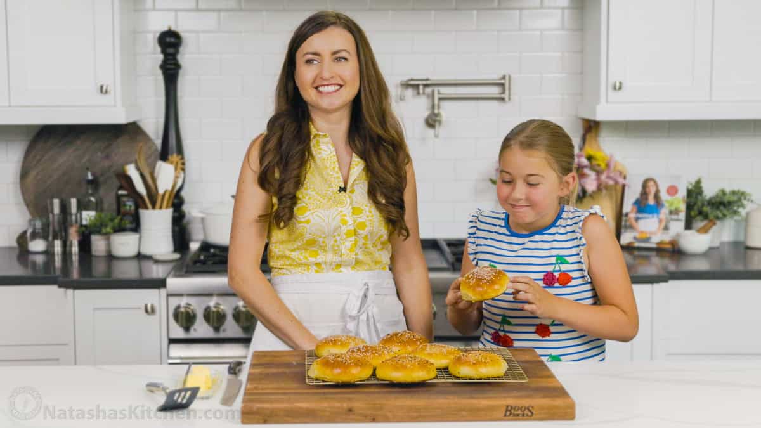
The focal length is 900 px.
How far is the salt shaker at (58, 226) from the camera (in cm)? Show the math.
Opposite edges: (56, 197), (57, 255)
Actual size ≈ 24.3 cm
Size in pixels = √((57 - 56)² + (255 - 197)²) = 58 px
Depth = focal length × actual size / size in pixels = 900 × 24.3 / 58 = 377.1 cm
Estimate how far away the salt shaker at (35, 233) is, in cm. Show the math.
Opposite edges: (35, 218), (38, 253)
Actual size ≈ 15.0 cm
Size in pixels = √((38 - 35)² + (253 - 218)²) = 35 px
Depth = focal length × actual size / size in pixels = 900 × 15.0 / 35 = 385.7 cm
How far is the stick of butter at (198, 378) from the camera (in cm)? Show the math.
Opposite edges: (184, 382), (213, 382)
Actual size ≈ 6.0 cm
Size in pixels = 213 - 184 = 29 px
Depth = focal length × actual size / size in pixels = 900 × 6.0 / 29 = 186.2 cm
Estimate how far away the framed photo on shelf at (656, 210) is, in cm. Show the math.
Opposite edges: (652, 175), (652, 248)
Actual size ≈ 31.4 cm
Size in pixels = 248 - 175 = 73 px
Depth = focal length × actual size / size in pixels = 900 × 31.4 / 73 = 387.1 cm
